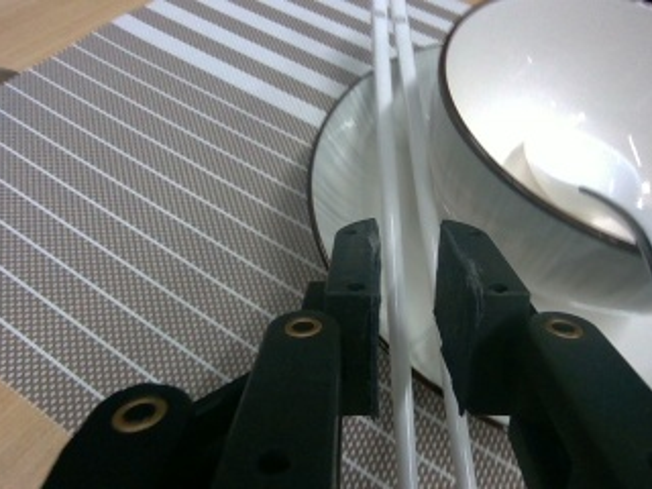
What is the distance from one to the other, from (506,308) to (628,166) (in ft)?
0.41

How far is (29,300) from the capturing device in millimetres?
163

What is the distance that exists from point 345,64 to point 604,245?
0.18 metres

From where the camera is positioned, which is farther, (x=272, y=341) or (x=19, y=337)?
(x=19, y=337)

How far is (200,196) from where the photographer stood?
0.618 feet

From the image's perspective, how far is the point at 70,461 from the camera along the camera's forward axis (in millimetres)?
53

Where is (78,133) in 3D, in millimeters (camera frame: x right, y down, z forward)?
(-109, -49, 207)

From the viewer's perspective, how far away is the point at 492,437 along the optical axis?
135mm

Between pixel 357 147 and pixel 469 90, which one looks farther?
pixel 357 147

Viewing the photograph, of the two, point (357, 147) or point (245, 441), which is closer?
point (245, 441)

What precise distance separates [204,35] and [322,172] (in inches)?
5.58

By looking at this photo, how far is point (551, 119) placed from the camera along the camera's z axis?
16.3cm

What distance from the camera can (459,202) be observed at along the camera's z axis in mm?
122

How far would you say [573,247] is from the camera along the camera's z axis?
0.316 feet

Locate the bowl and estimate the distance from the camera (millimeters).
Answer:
(587,113), 159 millimeters

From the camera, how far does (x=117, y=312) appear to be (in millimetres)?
161

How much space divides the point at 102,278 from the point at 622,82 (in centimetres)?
20.3

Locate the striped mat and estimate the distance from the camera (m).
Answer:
(117,184), 0.191 m

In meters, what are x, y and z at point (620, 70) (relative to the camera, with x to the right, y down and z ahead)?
(0.108, -0.064, 0.151)
